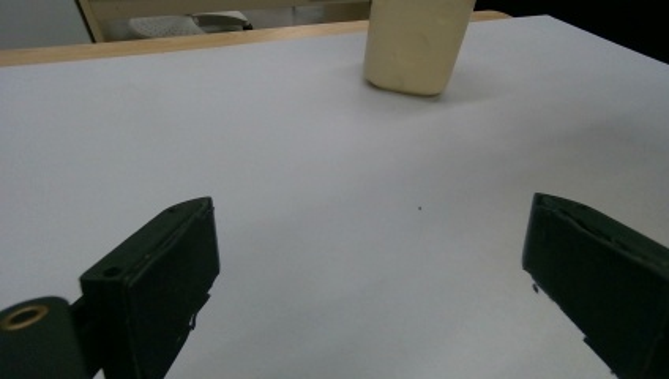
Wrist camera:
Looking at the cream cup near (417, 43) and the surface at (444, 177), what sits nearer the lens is the surface at (444, 177).
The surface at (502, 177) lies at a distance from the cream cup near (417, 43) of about 13.2 cm.
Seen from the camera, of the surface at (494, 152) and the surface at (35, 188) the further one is the surface at (494, 152).
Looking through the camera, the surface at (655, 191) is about 25.4 cm away.
